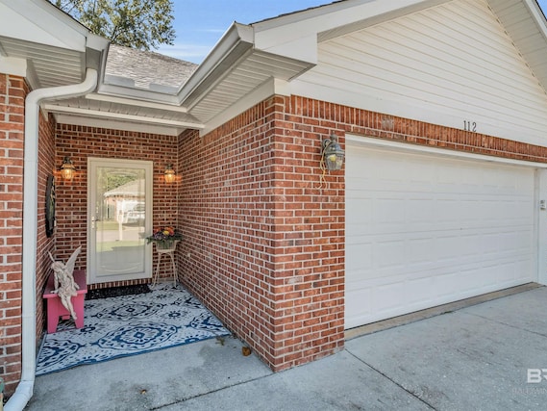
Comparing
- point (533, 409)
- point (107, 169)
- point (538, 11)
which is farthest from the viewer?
point (107, 169)

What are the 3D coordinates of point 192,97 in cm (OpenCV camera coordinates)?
(-96, -129, 392)

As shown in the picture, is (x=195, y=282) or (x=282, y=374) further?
(x=195, y=282)

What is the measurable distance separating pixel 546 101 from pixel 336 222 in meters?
5.38

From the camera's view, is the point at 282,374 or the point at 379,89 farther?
the point at 379,89

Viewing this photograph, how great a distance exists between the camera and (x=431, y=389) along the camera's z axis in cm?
282

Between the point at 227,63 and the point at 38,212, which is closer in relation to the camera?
the point at 227,63

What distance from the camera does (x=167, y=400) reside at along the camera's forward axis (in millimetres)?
2709

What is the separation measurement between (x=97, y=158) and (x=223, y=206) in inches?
124

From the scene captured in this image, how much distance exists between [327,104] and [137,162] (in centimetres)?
429

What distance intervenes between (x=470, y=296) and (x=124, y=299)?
18.8ft

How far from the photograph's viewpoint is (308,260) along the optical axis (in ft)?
10.9

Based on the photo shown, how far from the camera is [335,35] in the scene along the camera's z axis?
339 cm

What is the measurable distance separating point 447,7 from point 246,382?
533cm

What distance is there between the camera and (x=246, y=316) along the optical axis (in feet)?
12.2

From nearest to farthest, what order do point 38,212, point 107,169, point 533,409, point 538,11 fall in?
point 533,409
point 38,212
point 538,11
point 107,169

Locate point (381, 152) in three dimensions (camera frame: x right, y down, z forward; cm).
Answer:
(141, -69, 420)

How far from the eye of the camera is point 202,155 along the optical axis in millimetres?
5187

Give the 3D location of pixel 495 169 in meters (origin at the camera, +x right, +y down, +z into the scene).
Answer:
(3.86, -0.62, 5.51)

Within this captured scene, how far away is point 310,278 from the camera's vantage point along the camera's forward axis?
132 inches

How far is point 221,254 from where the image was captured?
14.5ft

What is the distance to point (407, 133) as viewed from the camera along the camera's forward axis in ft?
13.2

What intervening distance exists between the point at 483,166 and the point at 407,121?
228 centimetres
